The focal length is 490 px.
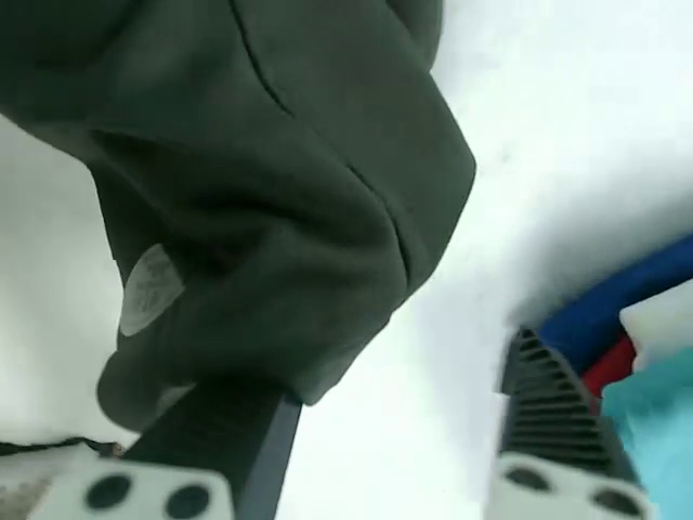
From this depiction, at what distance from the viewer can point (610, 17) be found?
0.168 metres

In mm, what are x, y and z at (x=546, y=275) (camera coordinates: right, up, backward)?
(78, -6, -203)

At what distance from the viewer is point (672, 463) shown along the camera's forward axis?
0.143m

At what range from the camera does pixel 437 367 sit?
22.0 centimetres

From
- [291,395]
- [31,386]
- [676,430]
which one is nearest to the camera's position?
[291,395]

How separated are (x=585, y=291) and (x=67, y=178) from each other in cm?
21.1

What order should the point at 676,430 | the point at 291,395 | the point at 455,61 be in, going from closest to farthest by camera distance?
the point at 291,395, the point at 676,430, the point at 455,61

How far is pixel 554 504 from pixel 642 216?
0.160 metres

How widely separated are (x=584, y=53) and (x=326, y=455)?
0.202 meters

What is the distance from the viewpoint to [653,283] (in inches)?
7.36

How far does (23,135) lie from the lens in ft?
0.587

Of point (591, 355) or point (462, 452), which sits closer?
point (591, 355)

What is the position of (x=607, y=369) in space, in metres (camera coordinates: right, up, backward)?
(0.094, -0.041, -0.185)

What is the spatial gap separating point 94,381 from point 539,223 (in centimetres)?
20.3

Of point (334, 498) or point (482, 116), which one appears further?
point (334, 498)

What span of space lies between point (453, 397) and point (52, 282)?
0.587 feet

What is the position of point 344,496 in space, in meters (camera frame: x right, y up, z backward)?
(-0.007, -0.119, -0.246)

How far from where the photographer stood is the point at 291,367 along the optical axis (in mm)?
107

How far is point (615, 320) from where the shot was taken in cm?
18.8

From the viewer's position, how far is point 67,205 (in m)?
0.189

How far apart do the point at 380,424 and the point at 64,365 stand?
0.144 m

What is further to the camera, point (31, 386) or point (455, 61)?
point (31, 386)

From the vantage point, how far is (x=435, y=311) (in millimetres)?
209
